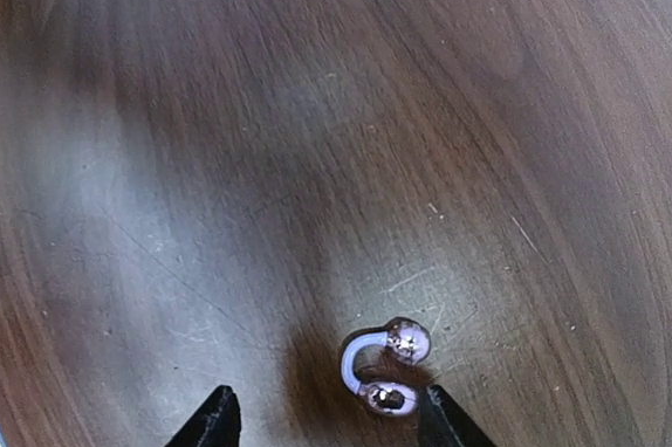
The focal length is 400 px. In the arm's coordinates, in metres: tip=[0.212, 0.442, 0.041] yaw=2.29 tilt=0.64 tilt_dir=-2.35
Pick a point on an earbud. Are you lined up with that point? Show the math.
Earbud: at (403, 336)
Going straight down, the gripper lands at: (333, 383)
Error right in the picture ≈ 0.023 m
Error up in the picture ≈ 0.016 m
Picture right, in the arm's axes = (cos(yaw), sin(yaw)) = (cos(2.29), sin(2.29)) = (-0.659, 0.752)
Picture up, in the arm's axes = (-sin(yaw), cos(yaw)) = (-0.752, -0.659)
Move = error right × picture right + error up × picture up = 0.023 × (-0.659, 0.752) + 0.016 × (-0.752, -0.659) = (-0.027, 0.007) m
Goal = tip + move = (0.212, 0.442) + (-0.027, 0.007) = (0.185, 0.449) m
Distance to move = √((-0.027)² + 0.007²) = 0.028 m
Lined up (within 0.02 m)? 0.028 ≥ 0.02, so no
